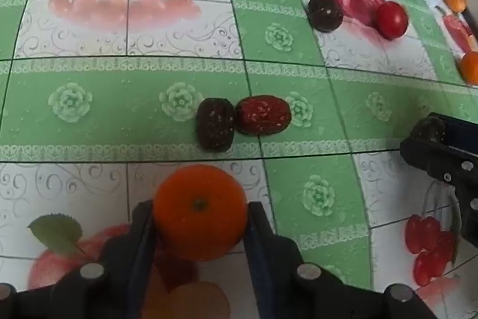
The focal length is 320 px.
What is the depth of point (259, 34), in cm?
19.1
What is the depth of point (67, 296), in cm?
6.6
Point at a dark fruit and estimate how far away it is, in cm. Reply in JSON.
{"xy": [216, 113], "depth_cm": 14.5}
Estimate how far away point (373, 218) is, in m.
0.156
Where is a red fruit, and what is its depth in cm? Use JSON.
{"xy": [389, 18], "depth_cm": 20.7}
